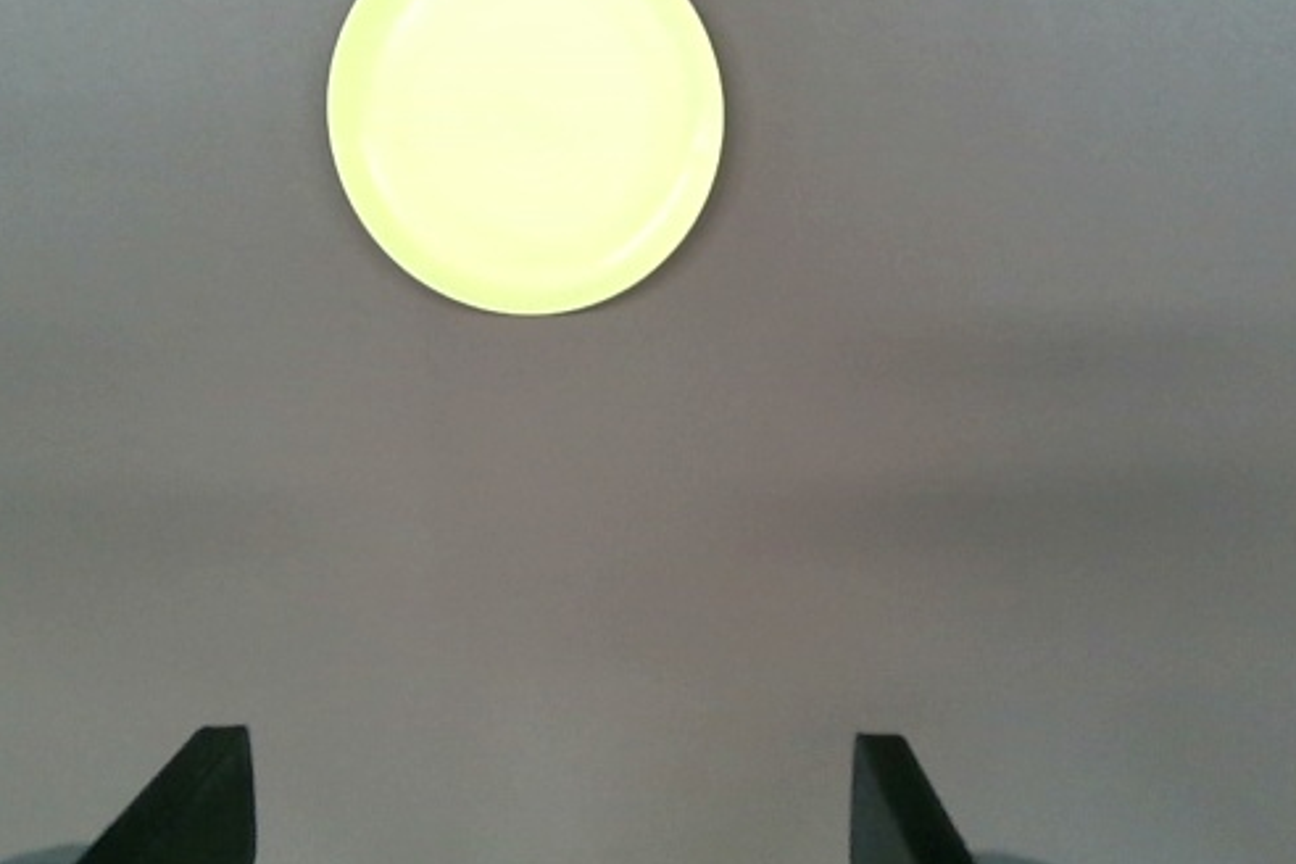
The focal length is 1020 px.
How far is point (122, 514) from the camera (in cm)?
54.3
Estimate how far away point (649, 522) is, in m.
0.54
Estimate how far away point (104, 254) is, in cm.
51.1
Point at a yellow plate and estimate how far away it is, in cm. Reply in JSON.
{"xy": [522, 93], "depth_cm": 48.7}
